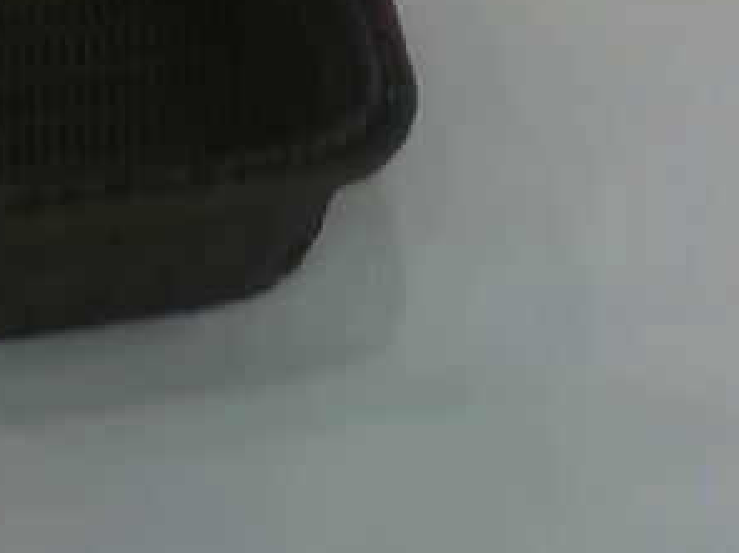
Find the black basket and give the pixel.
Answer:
(41, 221)

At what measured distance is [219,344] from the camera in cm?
51.2

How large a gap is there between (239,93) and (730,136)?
7.30 inches

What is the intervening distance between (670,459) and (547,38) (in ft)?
0.62

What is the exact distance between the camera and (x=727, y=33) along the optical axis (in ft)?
2.03

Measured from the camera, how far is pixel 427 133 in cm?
57.5

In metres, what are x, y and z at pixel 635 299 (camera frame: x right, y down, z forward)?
(0.093, 0.008, 0.539)

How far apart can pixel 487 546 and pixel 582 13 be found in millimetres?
241

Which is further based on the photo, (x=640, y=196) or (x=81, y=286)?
(x=640, y=196)

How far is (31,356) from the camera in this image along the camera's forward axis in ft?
1.65

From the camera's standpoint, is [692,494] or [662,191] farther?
[662,191]

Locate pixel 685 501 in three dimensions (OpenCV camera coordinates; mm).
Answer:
(102, 73, 492)

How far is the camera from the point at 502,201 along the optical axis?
55.9 centimetres

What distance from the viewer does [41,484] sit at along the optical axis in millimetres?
474

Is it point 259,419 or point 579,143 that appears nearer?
point 259,419

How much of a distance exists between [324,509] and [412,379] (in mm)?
58

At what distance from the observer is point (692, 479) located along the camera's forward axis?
0.50 meters

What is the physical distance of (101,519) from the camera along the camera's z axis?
1.538 feet
